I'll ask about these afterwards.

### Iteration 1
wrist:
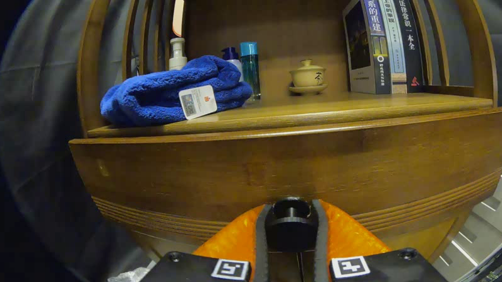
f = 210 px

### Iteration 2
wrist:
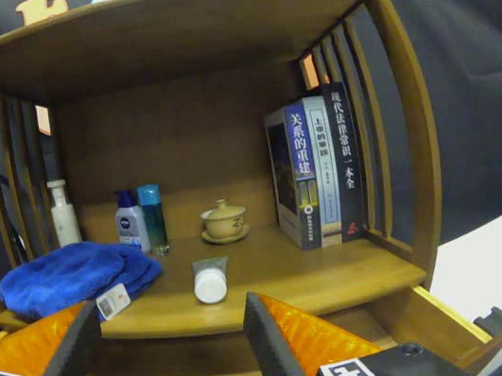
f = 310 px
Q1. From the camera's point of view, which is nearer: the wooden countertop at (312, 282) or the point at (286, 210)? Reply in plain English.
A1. Looking at the wooden countertop at (312, 282) and the point at (286, 210), the camera sits closer to the wooden countertop at (312, 282).

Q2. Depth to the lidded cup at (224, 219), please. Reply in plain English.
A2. The distance from the camera to the lidded cup at (224, 219) is 0.548m.

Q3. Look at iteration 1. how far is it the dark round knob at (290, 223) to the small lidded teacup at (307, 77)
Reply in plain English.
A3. The dark round knob at (290, 223) and the small lidded teacup at (307, 77) are 0.370m apart.

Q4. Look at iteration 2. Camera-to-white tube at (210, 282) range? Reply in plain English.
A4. The depth of the white tube at (210, 282) is 0.342m.

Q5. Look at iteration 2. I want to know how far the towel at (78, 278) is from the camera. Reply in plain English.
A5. Looking through the camera, the towel at (78, 278) is about 0.299m away.

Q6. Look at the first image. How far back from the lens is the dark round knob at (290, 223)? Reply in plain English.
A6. The dark round knob at (290, 223) appears at a camera distance of 0.120m.

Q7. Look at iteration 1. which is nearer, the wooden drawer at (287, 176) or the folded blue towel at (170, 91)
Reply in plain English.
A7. Of the wooden drawer at (287, 176) and the folded blue towel at (170, 91), nearest the camera position is the wooden drawer.

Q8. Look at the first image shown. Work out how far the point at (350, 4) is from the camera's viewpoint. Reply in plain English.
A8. Measured from the camera, the point at (350, 4) is 0.328m away.

